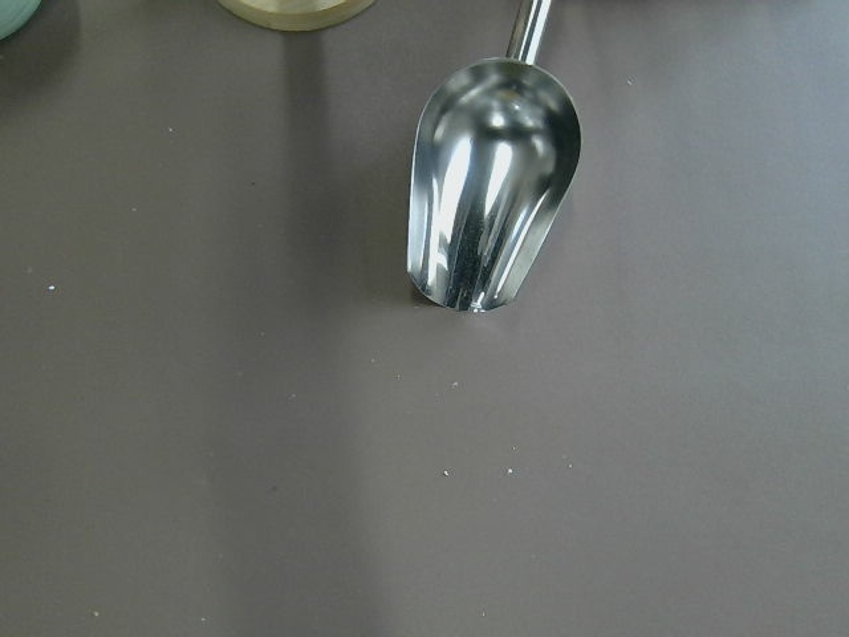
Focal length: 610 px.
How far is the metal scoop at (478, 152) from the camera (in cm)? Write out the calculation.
Physical span: about 9.7 cm
Edges: (414, 146), (577, 162)
Span in the image = sqrt((577 - 414)^2 + (162 - 146)^2) = 164 px
Depth = focal length * physical span / span in the image = 610 * 9.7 / 164 = 36.1 cm
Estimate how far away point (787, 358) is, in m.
0.392
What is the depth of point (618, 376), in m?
0.391
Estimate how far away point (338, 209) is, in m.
0.398
